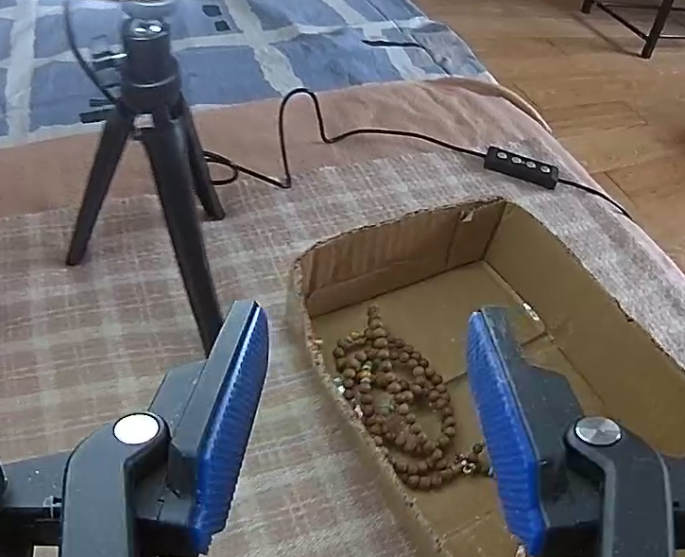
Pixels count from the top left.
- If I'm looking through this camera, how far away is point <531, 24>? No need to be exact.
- Around 159 cm.
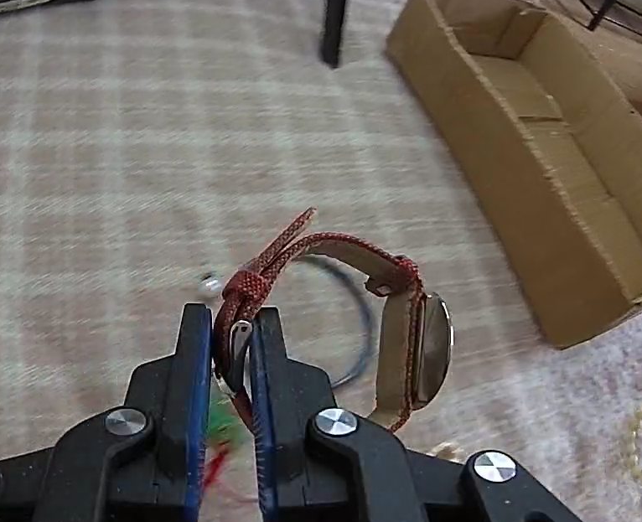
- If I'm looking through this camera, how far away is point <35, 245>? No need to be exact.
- Around 20 cm.
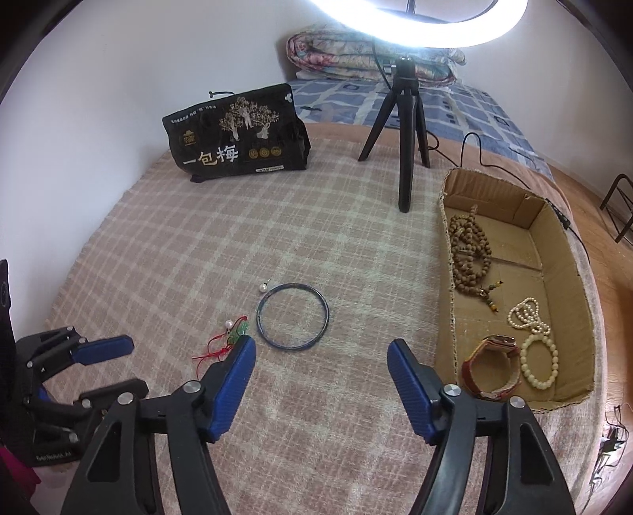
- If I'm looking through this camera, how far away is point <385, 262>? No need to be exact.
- Around 26 cm.
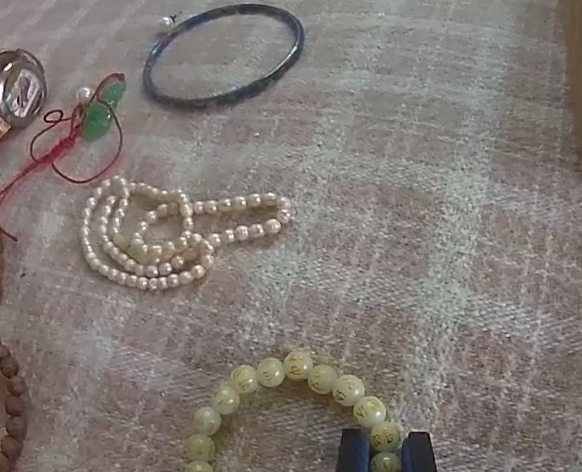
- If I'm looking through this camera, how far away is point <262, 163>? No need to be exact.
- Around 18 cm.
